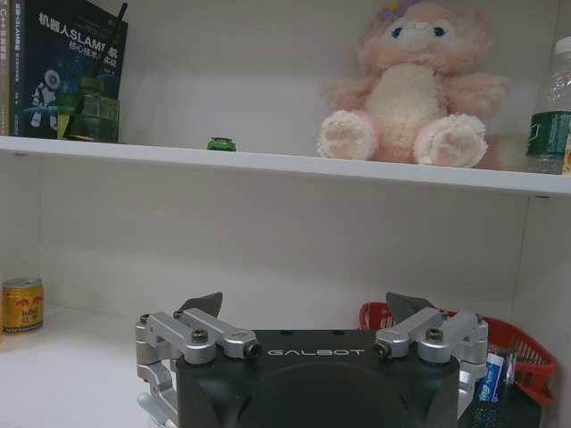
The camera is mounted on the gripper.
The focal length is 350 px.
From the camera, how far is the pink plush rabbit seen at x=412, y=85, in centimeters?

47.7 cm

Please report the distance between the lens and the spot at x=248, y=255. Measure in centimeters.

67.5 cm

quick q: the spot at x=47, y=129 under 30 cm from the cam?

no

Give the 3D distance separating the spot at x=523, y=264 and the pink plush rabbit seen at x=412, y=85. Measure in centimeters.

34.6 cm

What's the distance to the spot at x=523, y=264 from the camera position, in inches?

22.3 in

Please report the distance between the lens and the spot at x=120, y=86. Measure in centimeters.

70.2 cm

